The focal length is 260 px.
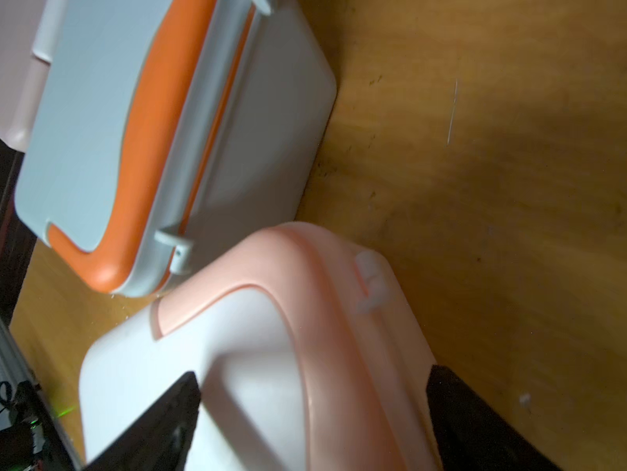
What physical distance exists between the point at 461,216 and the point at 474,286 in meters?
0.050

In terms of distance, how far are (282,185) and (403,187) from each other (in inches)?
4.07

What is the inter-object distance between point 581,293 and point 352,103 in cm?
22.0

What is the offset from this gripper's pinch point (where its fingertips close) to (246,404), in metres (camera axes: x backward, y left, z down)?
(-0.001, 0.024, 0.008)

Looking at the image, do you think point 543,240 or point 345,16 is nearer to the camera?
point 543,240

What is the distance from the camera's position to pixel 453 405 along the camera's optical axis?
0.081m

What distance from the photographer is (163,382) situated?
0.113 m

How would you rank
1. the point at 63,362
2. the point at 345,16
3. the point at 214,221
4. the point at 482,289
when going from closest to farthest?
the point at 214,221 < the point at 482,289 < the point at 345,16 < the point at 63,362

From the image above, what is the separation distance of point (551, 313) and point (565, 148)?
0.105 m

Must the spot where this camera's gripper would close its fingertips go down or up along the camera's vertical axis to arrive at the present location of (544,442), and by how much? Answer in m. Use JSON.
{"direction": "down", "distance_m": 0.074}

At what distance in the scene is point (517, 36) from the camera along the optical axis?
201mm

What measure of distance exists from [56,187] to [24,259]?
627 millimetres

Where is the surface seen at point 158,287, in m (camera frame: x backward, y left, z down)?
(-0.156, 0.093, 0.029)

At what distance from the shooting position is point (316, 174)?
0.263 metres

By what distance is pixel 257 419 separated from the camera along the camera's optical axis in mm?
94

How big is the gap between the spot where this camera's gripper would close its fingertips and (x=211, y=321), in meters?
0.046

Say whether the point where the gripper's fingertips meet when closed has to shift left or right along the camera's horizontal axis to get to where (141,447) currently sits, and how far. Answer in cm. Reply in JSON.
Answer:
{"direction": "left", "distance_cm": 4.5}

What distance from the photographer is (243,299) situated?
10.3cm

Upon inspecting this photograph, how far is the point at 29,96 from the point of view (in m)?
0.204

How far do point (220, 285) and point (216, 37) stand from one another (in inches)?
4.63

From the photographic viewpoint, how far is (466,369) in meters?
0.194

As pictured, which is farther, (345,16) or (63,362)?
(63,362)

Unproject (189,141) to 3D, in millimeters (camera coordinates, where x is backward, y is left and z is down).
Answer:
(-139, 66, -47)

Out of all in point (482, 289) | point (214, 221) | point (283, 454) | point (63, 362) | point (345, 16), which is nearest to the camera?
point (283, 454)

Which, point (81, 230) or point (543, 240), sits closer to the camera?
point (81, 230)

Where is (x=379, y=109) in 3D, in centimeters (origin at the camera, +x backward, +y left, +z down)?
(-24.1, -6.1, -10.8)

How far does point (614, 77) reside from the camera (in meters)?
0.176
